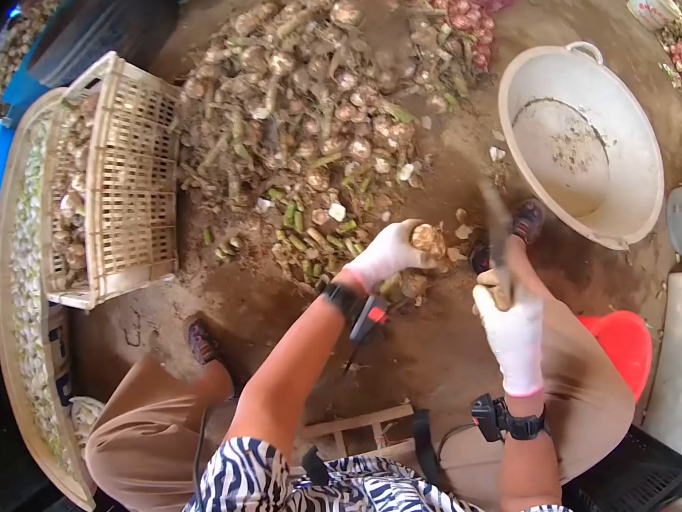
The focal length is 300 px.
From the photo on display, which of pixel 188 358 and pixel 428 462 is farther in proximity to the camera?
pixel 188 358

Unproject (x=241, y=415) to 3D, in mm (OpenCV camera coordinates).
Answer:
(-122, 178, 301)

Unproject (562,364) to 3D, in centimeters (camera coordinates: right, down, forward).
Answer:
(32.4, 16.2, 34.0)

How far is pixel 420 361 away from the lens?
65.7cm

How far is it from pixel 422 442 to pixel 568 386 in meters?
0.271

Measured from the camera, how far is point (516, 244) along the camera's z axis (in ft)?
1.778

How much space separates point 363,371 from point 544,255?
1.709 feet

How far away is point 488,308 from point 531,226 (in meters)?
0.439

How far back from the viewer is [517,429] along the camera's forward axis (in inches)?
10.70

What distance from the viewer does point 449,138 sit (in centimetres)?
67.5

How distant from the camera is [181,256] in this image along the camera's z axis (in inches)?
29.99

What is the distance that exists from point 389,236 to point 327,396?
17.96 inches

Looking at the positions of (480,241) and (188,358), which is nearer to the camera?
(480,241)

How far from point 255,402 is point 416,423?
35.1 cm

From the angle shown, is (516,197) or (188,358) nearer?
(516,197)

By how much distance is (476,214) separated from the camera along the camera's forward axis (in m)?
0.664

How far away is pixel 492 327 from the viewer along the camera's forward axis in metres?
0.285

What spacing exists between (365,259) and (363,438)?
50.1 cm

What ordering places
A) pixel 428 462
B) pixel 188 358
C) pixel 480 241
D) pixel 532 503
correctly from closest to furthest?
pixel 532 503 < pixel 428 462 < pixel 480 241 < pixel 188 358

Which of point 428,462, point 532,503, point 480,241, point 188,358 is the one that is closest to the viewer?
point 532,503

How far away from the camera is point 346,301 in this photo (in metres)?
0.415

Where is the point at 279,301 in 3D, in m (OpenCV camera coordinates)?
(-0.148, 0.106, 0.711)

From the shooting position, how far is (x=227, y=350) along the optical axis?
27.44 inches
